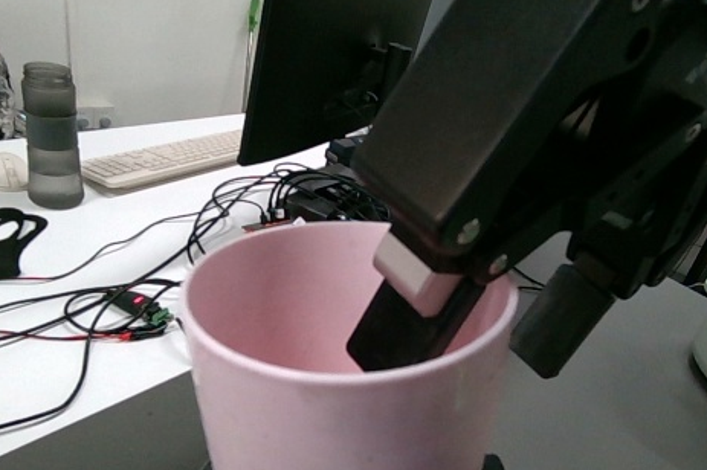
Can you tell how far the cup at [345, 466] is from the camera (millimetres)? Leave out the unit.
96
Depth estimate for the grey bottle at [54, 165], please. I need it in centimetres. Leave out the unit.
90.6
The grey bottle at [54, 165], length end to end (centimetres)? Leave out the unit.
21.9
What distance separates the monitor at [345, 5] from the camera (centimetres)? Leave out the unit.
89.3
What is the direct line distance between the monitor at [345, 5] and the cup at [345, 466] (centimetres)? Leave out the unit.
92.0
